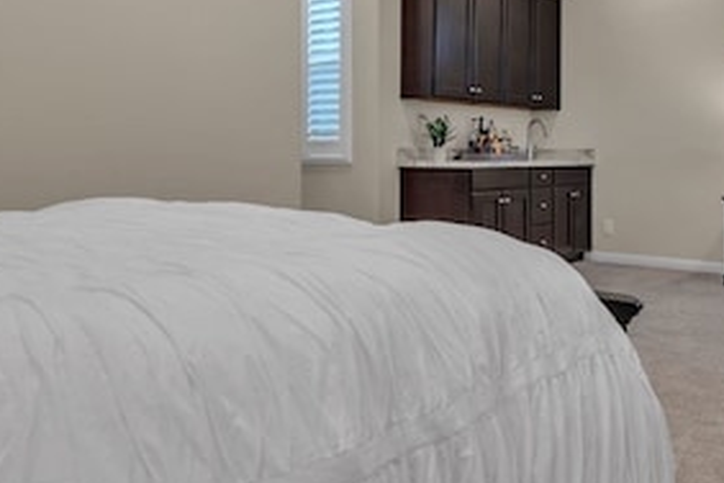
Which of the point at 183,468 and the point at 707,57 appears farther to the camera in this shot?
the point at 707,57

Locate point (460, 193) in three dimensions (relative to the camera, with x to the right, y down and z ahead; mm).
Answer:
(685, -342, 5192)

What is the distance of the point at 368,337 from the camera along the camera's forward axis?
99cm

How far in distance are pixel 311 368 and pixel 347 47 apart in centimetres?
461

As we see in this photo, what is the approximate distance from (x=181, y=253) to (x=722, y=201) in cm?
572

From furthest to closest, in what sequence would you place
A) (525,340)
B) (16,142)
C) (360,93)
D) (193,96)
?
(360,93), (193,96), (16,142), (525,340)

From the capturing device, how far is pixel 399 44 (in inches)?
210

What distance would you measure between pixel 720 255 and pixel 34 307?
6118mm

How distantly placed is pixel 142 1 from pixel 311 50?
2.38 m

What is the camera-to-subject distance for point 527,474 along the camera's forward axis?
1.15 m

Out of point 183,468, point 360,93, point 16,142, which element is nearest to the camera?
point 183,468

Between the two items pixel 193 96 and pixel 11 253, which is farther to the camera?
pixel 193 96

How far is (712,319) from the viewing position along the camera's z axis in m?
4.43

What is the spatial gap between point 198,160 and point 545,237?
3.39 metres

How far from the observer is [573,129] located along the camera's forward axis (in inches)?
267

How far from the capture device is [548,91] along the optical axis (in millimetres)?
6646

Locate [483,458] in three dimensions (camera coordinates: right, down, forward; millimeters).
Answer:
(170, 292, 1085)

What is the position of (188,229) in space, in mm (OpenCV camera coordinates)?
(-341, -29, 1523)

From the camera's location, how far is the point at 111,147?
3.23m

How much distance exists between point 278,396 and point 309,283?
17cm

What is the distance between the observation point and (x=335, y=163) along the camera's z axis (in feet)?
17.8

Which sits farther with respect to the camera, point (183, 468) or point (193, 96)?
point (193, 96)

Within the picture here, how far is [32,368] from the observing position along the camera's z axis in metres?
0.72
